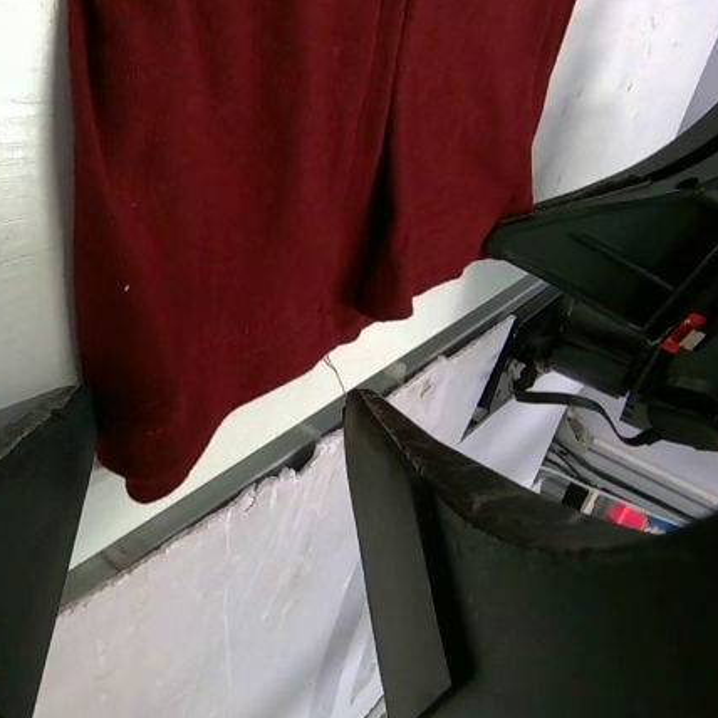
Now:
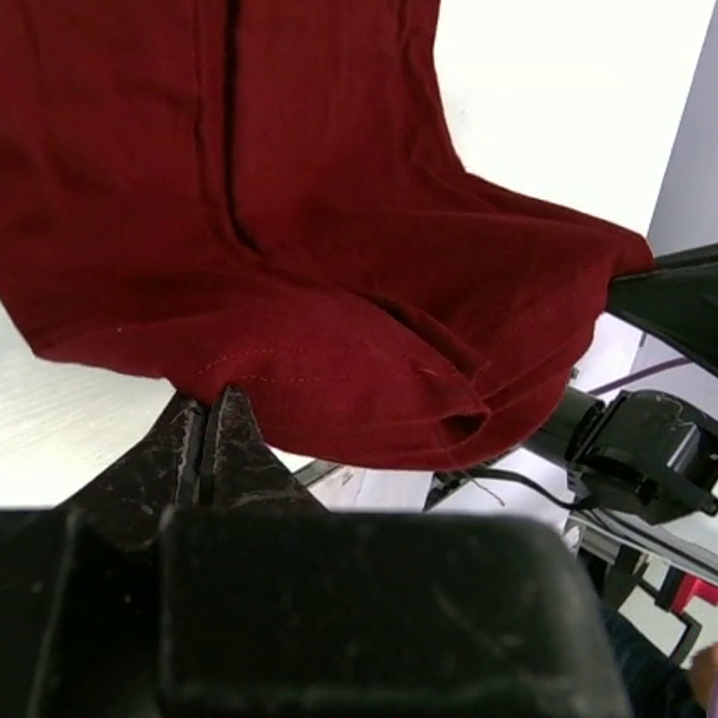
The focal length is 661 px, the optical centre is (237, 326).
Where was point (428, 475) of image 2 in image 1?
[475, 400]
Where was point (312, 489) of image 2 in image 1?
[398, 395]
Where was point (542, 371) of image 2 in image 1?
moved
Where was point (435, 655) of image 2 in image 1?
on the gripper
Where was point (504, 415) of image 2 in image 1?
moved
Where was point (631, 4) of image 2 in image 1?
out of view
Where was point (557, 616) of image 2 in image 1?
on the gripper
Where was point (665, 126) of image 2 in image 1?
[717, 27]
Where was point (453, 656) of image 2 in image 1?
on the gripper
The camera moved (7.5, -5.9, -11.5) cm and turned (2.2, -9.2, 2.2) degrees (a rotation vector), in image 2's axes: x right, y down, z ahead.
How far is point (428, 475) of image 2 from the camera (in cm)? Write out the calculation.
Match in image 1: (475, 400)
Lens distortion: small
With the camera's turn undone = (475, 400) rotated by (-2.2, 9.2, -2.2) degrees = (609, 420)
Parallax in x = 609 - 428 = 181 px
Pixels from centre = 609 - 237 = 372 px
Depth = (focal length × move right - pixels from centre × move ahead) / parallax = (661 × 7.5 - 372 × (-11.5)) / 181 = (4957.5 - (-4278)) / 181 = 9235.5 / 181 = 51.0 cm
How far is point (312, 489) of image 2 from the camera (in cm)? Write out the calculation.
Match in image 1: (398, 395)
Lens distortion: small
With the camera's turn undone = (398, 395) rotated by (-2.2, 9.2, -2.2) degrees = (520, 417)
Parallax in x = 520 - 312 = 208 px
Pixels from centre = 520 - 237 = 283 px
Depth = (focal length × move right - pixels from centre × move ahead) / parallax = (661 × 7.5 - 283 × (-11.5)) / 208 = (4957.5 - (-3254.5)) / 208 = 8212 / 208 = 39.5 cm
